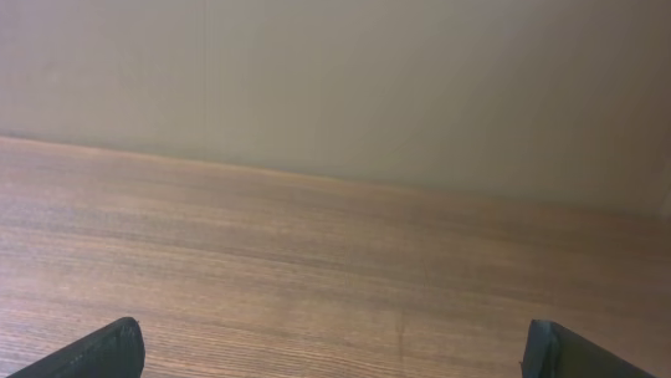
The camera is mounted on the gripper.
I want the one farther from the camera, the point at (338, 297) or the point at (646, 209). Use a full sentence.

From the camera's viewpoint, the farther of the point at (338, 297) and the point at (646, 209) is the point at (646, 209).

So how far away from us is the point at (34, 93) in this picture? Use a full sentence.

From the lens, the point at (34, 93) is about 62.8 cm away.

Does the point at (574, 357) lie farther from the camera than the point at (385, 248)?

no

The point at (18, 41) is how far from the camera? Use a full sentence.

Relative to the camera, the point at (18, 41) sits at a depth of 59.5 cm.

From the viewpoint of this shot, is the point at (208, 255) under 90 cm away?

yes

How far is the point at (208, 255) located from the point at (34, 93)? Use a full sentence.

Measured in 3D, the distance from the point at (208, 255) to the point at (34, 93) is 44.8 cm.

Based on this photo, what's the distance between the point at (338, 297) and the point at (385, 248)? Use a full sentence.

Between the point at (338, 297) and the point at (385, 248), the distance is 11.2 cm.

